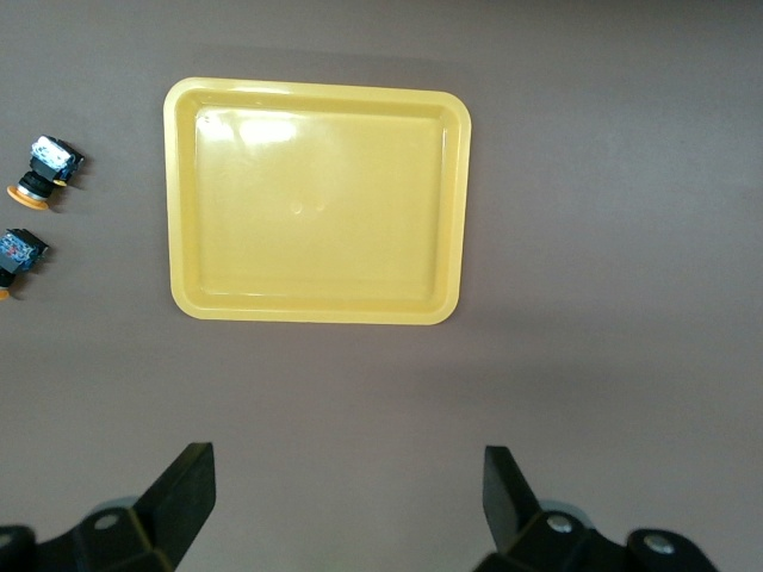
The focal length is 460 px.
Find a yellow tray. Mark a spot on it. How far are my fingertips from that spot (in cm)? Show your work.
Where the fingertips would meet: at (354, 455), depth ≈ 16.4 cm
Yellow tray: at (316, 197), depth ≈ 54.1 cm
Forward = object depth − fingertip depth = 54.1 − 16.4 = 37.7 cm
Right of the fingertips ≈ -6.9 cm
Down from the fingertips ≈ -16.6 cm
Straight-line distance = √(forward² + right² + down²) = √(37.7² + (-6.9)² + (-16.6)²) = 41.8 cm
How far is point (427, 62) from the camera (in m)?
0.52
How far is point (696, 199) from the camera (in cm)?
56.9
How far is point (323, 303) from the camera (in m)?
0.56
